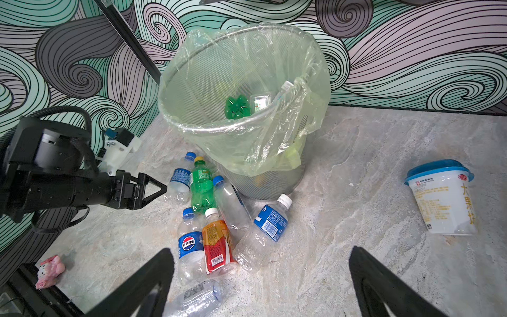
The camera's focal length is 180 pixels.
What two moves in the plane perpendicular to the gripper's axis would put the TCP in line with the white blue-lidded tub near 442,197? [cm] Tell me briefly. You'd move 31.9 cm to the right and 11.3 cm down.
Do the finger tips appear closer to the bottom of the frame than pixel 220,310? Nope.
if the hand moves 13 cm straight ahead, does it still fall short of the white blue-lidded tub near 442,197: Yep.
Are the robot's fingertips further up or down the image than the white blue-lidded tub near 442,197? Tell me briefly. In the image, the robot's fingertips appear further down.
